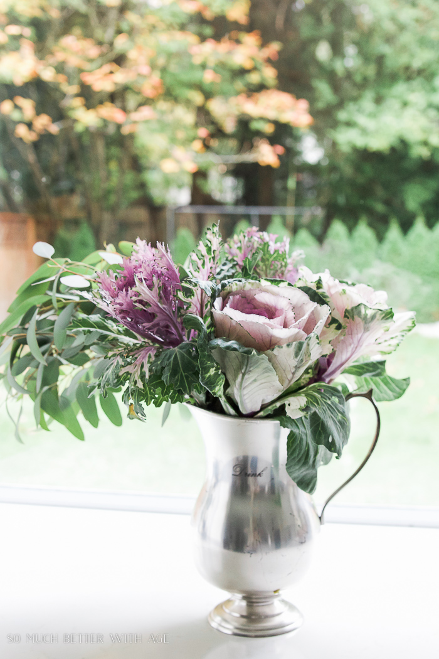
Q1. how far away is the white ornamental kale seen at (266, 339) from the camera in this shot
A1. 831 millimeters

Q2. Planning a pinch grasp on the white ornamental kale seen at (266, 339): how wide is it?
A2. 132 millimeters

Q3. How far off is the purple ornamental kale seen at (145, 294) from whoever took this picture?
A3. 850 millimeters

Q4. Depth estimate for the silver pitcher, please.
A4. 899 millimeters

